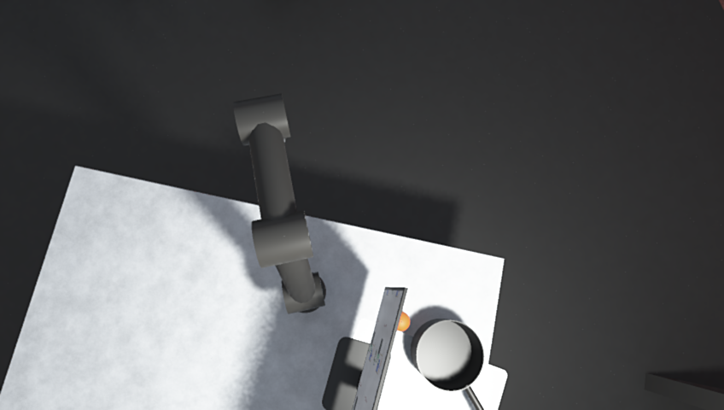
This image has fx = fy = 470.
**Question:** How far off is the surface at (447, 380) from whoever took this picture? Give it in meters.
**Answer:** 1.5

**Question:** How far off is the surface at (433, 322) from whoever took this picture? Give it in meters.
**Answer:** 1.4

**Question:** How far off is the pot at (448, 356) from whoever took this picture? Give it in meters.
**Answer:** 1.5

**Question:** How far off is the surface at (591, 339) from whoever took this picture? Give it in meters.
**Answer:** 2.2

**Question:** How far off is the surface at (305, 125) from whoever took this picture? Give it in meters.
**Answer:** 2.2

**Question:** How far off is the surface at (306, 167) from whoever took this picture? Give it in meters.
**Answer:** 2.2

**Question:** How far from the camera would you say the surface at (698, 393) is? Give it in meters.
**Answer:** 1.8

